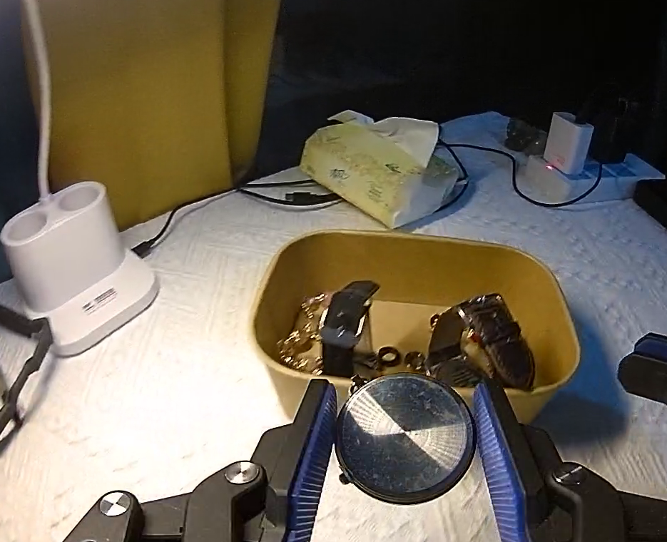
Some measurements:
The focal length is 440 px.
* **camera range to the yellow bin located at (542, 299):** 9 inches
* **the round pocket watch located at (405, 436) distance from viewpoint:** 4 inches
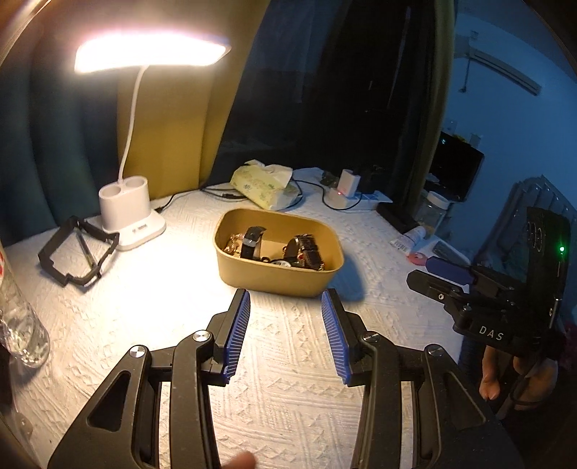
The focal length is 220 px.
* **camera range to the tan box located at (278, 280):** 10 inches
* **the lit white desk lamp located at (126, 213) distance from viewpoint:** 11 inches
